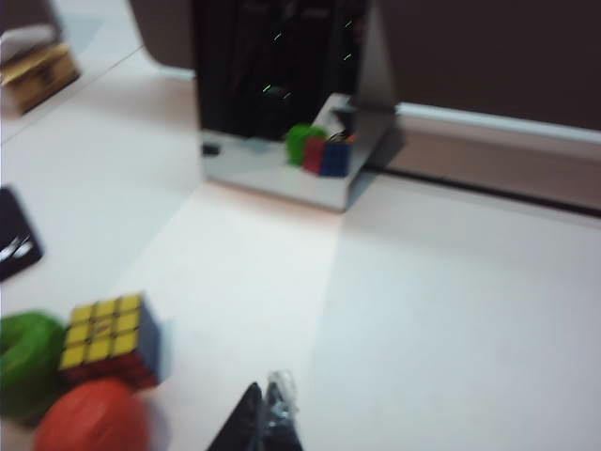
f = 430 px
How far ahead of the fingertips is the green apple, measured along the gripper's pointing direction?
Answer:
Approximately 16.7 centimetres.
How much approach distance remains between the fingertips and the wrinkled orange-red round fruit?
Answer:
The wrinkled orange-red round fruit: 10.7 centimetres.
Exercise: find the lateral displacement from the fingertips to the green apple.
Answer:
It comes to 20.3 centimetres to the left.
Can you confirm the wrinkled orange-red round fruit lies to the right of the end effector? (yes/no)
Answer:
no
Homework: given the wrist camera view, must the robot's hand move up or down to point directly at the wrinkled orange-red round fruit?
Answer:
It has to go down to point at the wrinkled orange-red round fruit.
